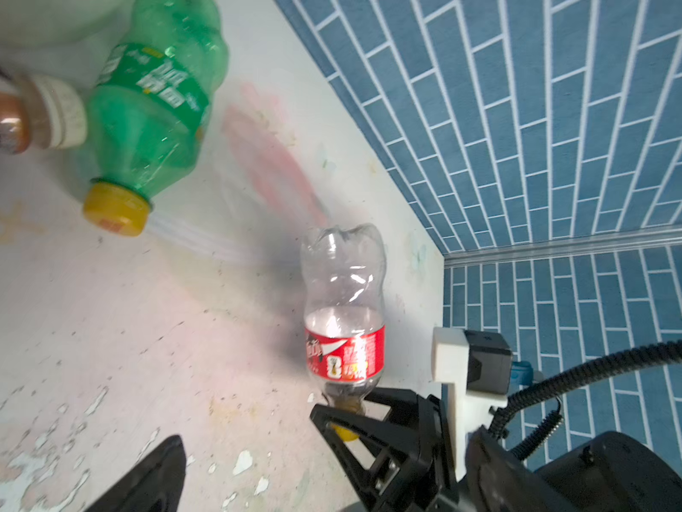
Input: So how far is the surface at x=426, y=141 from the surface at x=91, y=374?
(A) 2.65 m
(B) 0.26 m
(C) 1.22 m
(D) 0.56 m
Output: (D) 0.56 m
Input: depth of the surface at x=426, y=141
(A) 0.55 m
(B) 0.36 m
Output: (A) 0.55 m
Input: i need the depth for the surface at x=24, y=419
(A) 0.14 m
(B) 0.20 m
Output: (A) 0.14 m
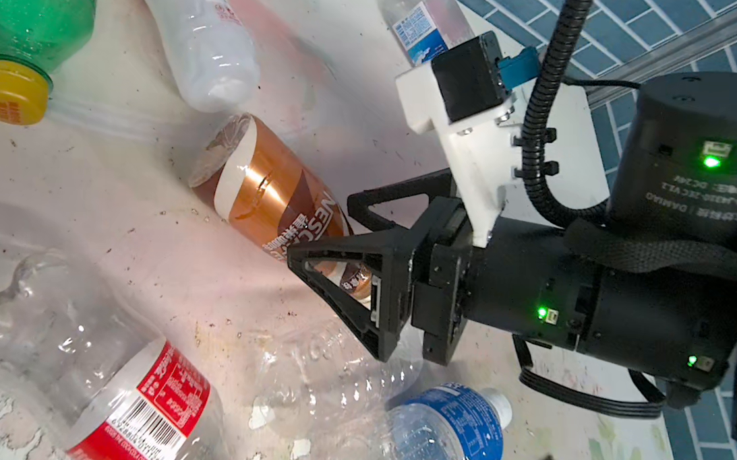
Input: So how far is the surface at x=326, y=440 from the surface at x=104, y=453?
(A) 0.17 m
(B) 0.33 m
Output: (A) 0.17 m
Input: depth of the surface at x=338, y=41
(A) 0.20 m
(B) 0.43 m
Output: (B) 0.43 m
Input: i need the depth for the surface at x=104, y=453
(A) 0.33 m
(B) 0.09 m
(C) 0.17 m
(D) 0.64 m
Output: (C) 0.17 m
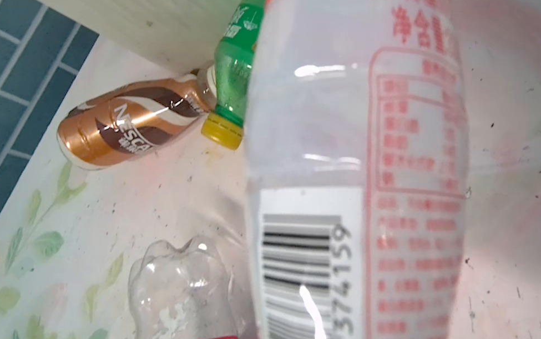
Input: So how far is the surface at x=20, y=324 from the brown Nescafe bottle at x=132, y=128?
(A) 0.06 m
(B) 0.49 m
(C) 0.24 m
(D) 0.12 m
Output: (C) 0.24 m
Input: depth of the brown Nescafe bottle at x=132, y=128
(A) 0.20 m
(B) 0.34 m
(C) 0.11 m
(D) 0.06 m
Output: (B) 0.34 m
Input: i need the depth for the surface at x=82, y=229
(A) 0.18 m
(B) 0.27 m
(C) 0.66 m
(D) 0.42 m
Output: (D) 0.42 m
